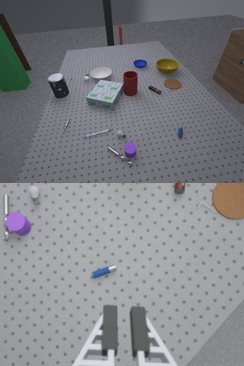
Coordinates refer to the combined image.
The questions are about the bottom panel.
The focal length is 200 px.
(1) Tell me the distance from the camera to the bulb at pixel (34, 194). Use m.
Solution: 0.414 m
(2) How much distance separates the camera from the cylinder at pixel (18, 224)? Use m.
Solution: 0.393 m
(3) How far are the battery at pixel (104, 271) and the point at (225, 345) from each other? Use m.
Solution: 1.079 m
